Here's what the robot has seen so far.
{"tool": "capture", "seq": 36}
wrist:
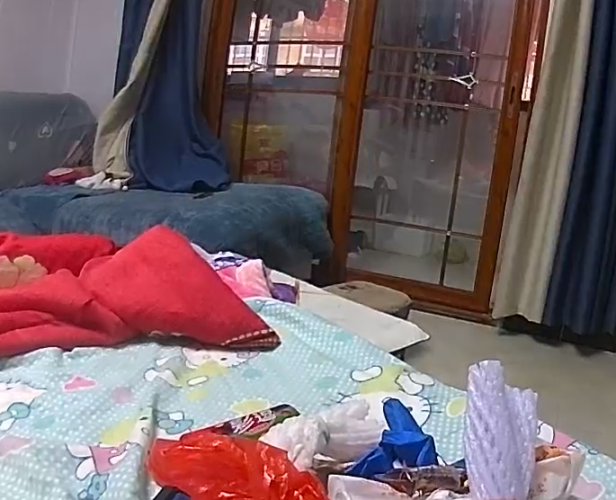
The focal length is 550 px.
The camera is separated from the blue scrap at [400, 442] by thirty-two centimetres.
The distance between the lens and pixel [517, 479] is twenty-six centimetres.
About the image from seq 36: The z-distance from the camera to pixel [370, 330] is one hundred six centimetres.
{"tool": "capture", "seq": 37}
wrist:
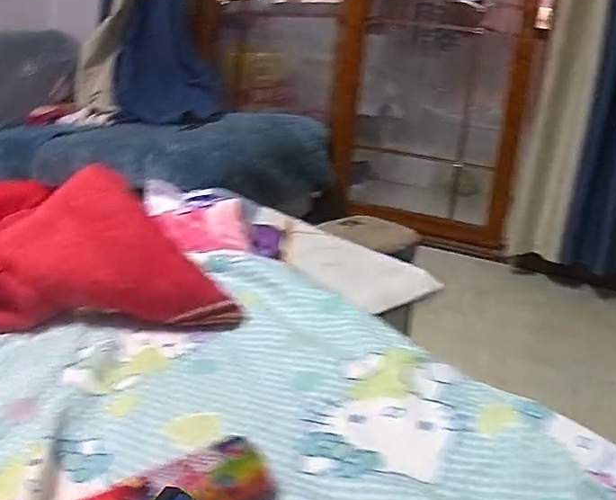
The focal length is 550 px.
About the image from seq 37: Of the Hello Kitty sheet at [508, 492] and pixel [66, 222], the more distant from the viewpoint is pixel [66, 222].
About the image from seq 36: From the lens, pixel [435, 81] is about two hundred fifty-four centimetres away.
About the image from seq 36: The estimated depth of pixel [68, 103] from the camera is three hundred centimetres.
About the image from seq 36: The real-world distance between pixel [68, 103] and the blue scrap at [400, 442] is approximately three hundred twenty-three centimetres.
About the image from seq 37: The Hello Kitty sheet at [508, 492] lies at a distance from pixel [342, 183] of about two hundred thirty-nine centimetres.
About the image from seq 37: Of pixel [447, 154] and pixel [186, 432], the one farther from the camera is pixel [447, 154].
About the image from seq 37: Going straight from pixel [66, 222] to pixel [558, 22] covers one hundred eighty-three centimetres.
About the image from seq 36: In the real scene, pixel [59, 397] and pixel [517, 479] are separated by thirty-eight centimetres, point to point.
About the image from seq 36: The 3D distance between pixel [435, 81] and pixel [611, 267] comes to one hundred twenty centimetres.
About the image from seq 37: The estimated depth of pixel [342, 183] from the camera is two hundred sixty-one centimetres.
